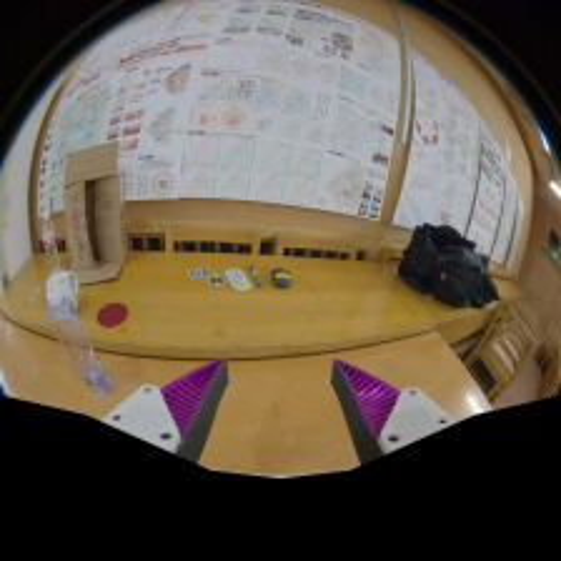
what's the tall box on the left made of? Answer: Brown cardboard
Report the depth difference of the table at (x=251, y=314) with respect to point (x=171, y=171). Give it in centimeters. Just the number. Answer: -9
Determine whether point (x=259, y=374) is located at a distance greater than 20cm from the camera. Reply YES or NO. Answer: YES
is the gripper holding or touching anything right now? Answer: No, there's nothing between the fingers and they aren't touching anything.
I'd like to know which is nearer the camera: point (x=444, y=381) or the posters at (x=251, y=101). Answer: point (x=444, y=381)
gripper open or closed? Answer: It's open, with a wide gap between the two fingers.
